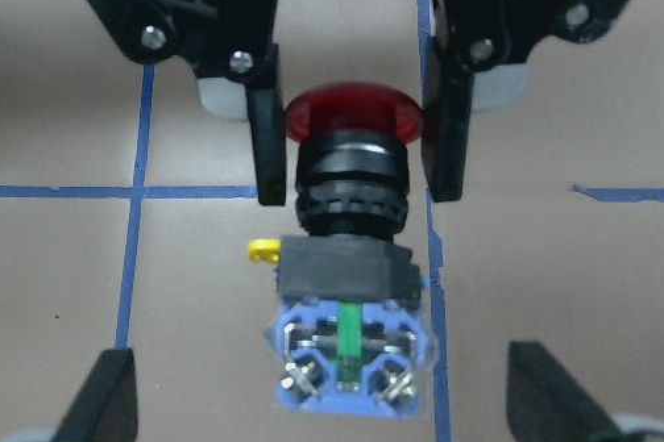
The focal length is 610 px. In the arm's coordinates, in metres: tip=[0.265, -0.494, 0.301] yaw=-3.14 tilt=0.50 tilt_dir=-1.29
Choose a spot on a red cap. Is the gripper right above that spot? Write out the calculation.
Red cap: at (353, 112)
Going straight down, the gripper lands at: (317, 359)
Offset right in the picture ≈ 0.014 m
Offset up in the picture ≈ 0.061 m
Picture right, in the arm's axes = (cos(yaw), sin(yaw)) = (cos(-3.14), sin(-3.14)) = (-1.000, -0.002)
Picture up, in the arm's axes = (-sin(yaw), cos(yaw)) = (0.002, -1.000)
Move = offset right × picture right + offset up × picture up = 0.014 × (-1.000, -0.002) + 0.061 × (0.002, -1.000) = (-0.014, -0.061) m
Goal = tip + move = (0.265, -0.494) + (-0.014, -0.061) = (0.251, -0.555) m
Distance to move = √((-0.014)² + (-0.061)²) = 0.063 m
Lined up (within 0.02 m)? 0.063 ≥ 0.02, so no
